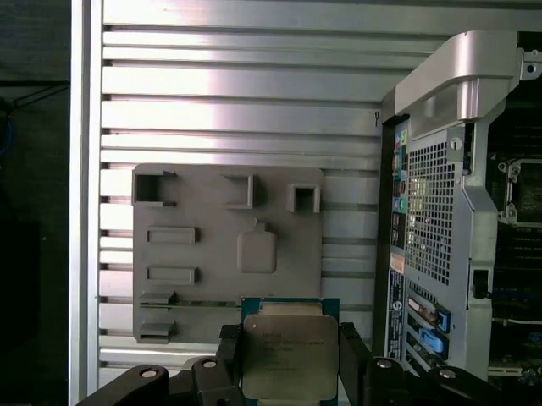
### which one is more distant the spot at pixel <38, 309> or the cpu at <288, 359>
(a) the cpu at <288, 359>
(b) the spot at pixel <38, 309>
b

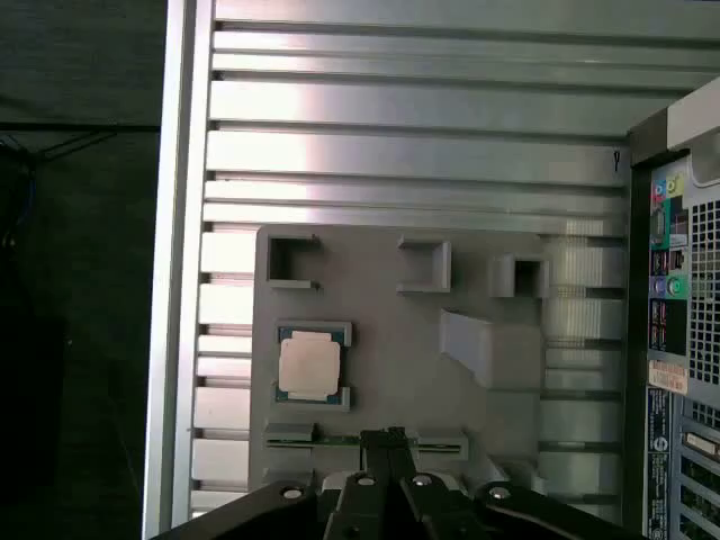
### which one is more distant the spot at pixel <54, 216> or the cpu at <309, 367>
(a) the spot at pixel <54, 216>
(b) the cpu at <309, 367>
a

